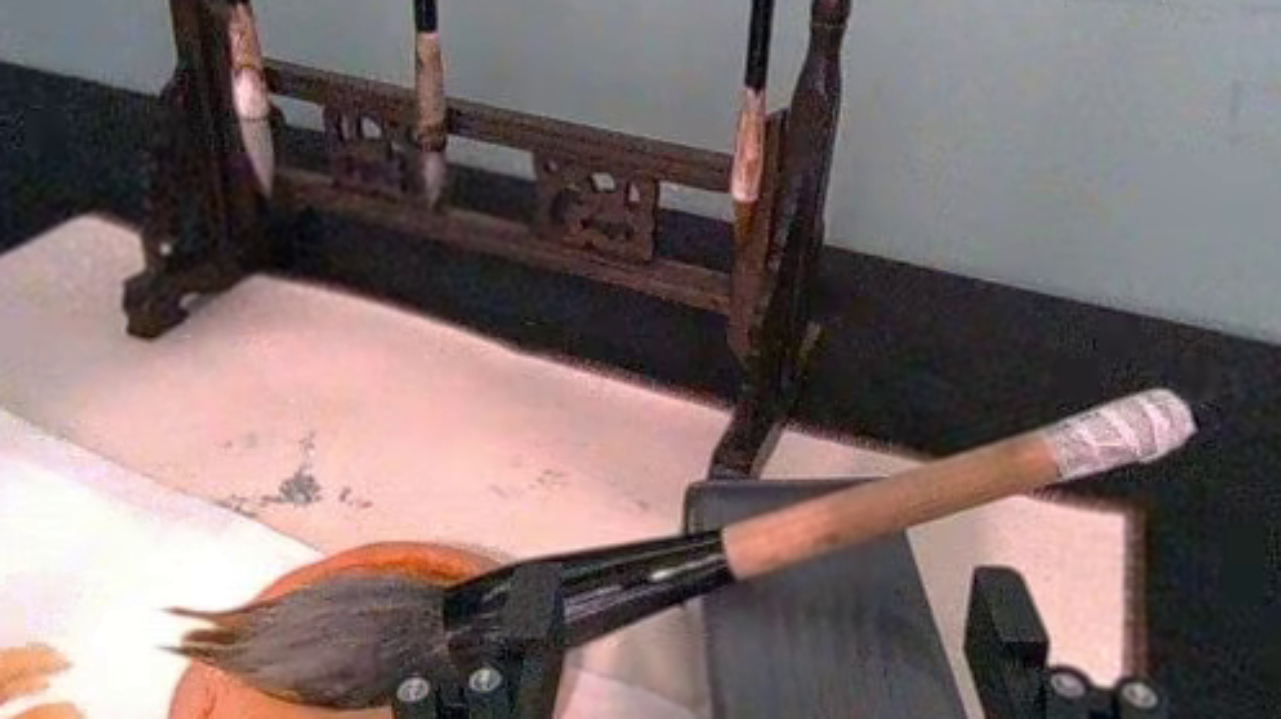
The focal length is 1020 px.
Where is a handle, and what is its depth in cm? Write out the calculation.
Location: (1135, 429)
Endpoints: (727, 560), (1188, 413)
Size in the image = sqrt((1188 - 727)**2 + (560 - 413)**2) = 484 px
Physical size ~ 11.4 cm
Distance = focal length * physical size / size in the image = 1020 * 11.4 / 484 = 24.0 cm
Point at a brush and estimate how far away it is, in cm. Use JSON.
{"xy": [333, 642], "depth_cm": 24.6}
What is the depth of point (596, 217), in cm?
37.2
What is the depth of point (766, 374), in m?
0.347
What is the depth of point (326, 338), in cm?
42.1
